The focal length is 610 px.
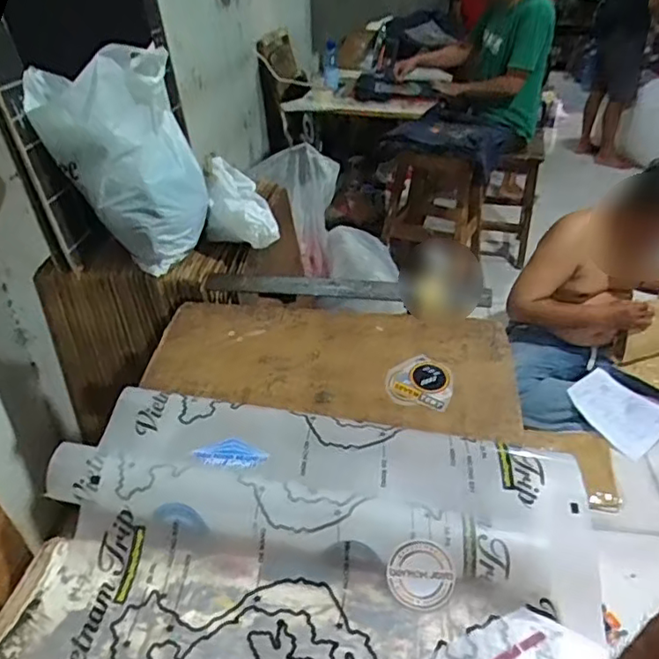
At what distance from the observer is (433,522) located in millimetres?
695

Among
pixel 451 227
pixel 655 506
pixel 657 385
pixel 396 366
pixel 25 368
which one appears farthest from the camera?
pixel 451 227

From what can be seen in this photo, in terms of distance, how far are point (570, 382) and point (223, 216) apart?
4.344 feet

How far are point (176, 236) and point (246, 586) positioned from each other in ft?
2.437

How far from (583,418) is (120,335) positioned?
57.46 inches

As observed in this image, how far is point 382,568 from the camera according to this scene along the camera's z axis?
2.279 ft

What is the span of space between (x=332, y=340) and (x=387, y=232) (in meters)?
1.643

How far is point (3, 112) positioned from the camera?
1.037m

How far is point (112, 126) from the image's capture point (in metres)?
1.097

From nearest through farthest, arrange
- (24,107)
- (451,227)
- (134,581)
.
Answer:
(134,581), (24,107), (451,227)

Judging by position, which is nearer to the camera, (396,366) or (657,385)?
(396,366)

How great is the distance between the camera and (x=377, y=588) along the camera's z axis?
2.233 feet

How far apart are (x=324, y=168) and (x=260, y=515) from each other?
1.446 metres

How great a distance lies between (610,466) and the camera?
5.852ft

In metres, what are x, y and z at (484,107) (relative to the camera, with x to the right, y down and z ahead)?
(0.601, -0.862, 2.353)

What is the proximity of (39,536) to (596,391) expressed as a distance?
1688 millimetres

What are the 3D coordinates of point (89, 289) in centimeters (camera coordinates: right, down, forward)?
(-49.5, -8.3, 124.6)

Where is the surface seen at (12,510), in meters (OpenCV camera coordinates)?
(-0.752, 0.430, 1.436)

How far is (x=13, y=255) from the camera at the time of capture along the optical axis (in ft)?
4.542

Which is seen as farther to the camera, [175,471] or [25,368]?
[25,368]

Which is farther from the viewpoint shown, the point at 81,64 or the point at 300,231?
the point at 300,231

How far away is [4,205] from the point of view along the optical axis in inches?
51.70

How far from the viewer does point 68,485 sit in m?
0.741
